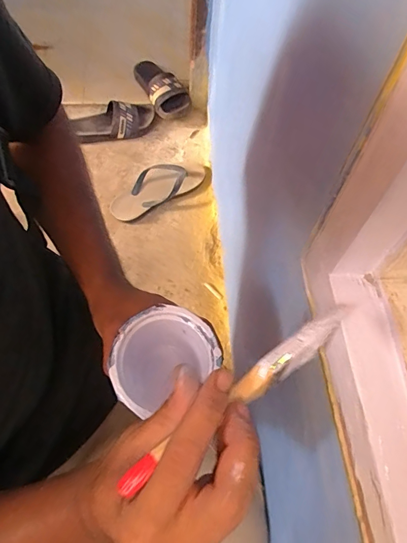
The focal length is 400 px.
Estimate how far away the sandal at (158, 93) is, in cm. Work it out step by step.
Opposite edges: (145, 60), (179, 116)
Real size ≈ 18.9 cm
Apparent size = √((179 − 145)² + (116 − 60)²) = 66 px
Depth = focal length × real size / apparent size = 400 × 18.9 / 66 = 114.5 cm
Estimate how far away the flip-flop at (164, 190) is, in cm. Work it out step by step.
Opposite edges: (113, 217), (209, 168)
Real size ≈ 26.8 cm
Apparent size = √((209 − 113)² + (217 − 168)²) = 108 px
Depth = focal length × real size / apparent size = 400 × 26.8 / 108 = 99.3 cm
